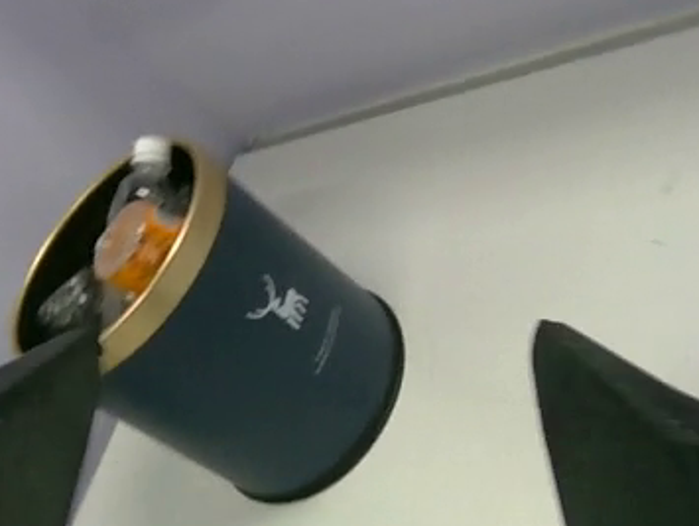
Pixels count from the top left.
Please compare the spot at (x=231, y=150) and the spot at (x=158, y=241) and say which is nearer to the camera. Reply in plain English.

Looking at the spot at (x=231, y=150) and the spot at (x=158, y=241), the camera sits closer to the spot at (x=158, y=241).

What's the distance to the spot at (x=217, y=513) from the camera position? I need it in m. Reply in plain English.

From the viewpoint of this photo, the spot at (x=217, y=513) is 0.750m away.

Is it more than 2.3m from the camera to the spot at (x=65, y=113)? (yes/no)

No.

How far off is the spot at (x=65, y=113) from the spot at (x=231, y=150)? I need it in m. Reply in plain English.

A straight line from the spot at (x=231, y=150) to the spot at (x=65, y=113) would be 0.263m long.

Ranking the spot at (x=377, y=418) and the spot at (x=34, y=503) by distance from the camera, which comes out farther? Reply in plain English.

Looking at the spot at (x=377, y=418) and the spot at (x=34, y=503), the one further back is the spot at (x=377, y=418).

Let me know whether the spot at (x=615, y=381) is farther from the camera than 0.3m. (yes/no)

No.

